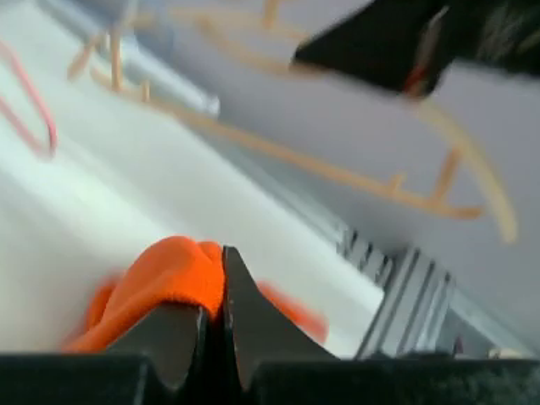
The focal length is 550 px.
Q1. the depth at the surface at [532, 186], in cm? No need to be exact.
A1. approximately 73 centimeters

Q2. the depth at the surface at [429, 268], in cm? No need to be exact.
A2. approximately 87 centimeters

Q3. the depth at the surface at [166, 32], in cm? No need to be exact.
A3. approximately 85 centimeters

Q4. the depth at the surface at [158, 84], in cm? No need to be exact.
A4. approximately 83 centimeters

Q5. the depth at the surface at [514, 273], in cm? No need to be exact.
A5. approximately 82 centimeters

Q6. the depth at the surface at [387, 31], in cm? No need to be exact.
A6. approximately 35 centimeters

